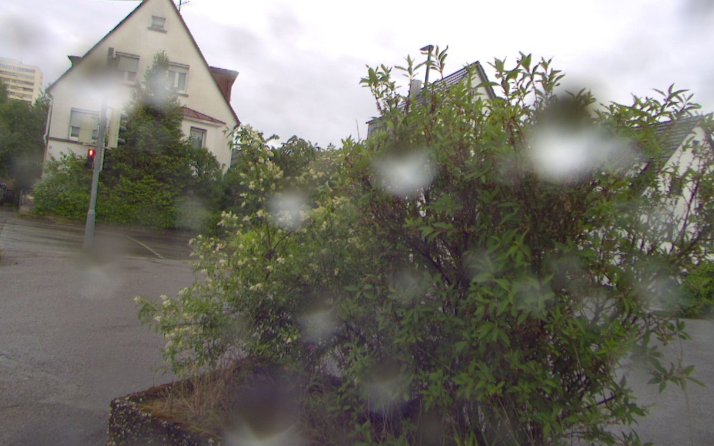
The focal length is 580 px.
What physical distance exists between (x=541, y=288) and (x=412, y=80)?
1073 millimetres

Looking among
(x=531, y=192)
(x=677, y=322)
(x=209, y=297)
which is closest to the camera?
(x=531, y=192)

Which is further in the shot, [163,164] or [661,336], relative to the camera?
[163,164]

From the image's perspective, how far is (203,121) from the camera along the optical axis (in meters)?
27.4

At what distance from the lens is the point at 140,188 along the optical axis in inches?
941

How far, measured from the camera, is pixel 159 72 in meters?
25.3

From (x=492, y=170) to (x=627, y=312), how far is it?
71 cm

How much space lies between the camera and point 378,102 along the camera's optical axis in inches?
101

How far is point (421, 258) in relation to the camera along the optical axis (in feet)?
8.20

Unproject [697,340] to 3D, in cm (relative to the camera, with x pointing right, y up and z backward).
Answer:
(115, -38, -200)

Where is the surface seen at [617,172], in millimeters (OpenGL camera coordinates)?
(833, 156, -1882)

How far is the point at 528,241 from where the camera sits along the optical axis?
7.66ft

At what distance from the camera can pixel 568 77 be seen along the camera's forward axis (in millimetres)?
2266

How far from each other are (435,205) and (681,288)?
3.27 feet

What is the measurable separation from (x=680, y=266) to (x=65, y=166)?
2773cm

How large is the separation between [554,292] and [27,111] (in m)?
33.0

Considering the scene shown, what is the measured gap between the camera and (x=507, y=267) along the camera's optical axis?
6.75 ft

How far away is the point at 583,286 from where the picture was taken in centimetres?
224

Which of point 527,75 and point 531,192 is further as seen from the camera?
point 527,75

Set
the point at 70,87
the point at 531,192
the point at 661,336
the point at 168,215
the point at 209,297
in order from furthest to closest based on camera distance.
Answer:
the point at 70,87, the point at 168,215, the point at 209,297, the point at 661,336, the point at 531,192

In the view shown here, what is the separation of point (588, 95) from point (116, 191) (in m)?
24.0

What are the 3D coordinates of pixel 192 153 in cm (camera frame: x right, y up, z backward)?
(-723, 292, -2524)

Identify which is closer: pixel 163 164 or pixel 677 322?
pixel 677 322
